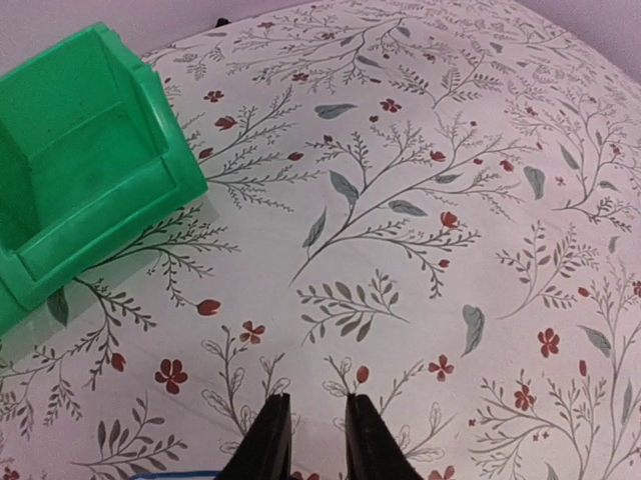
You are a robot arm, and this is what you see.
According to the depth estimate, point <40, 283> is 13 centimeters from the camera.
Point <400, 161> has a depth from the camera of 22 centimeters.
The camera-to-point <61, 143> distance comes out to 23 centimeters.
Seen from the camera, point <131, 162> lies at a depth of 21 centimeters.
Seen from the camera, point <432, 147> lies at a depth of 23 centimeters.
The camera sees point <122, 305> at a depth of 16 centimeters.
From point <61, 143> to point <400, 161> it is 27 centimeters.
